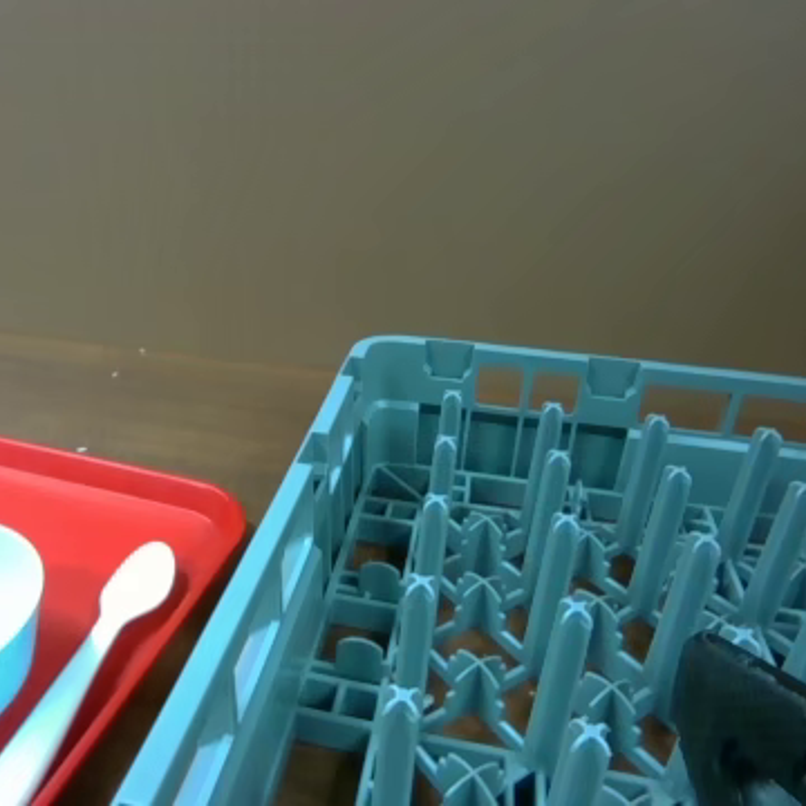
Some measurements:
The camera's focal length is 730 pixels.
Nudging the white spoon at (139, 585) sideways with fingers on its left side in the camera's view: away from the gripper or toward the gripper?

toward the gripper

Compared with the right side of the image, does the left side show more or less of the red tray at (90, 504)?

more

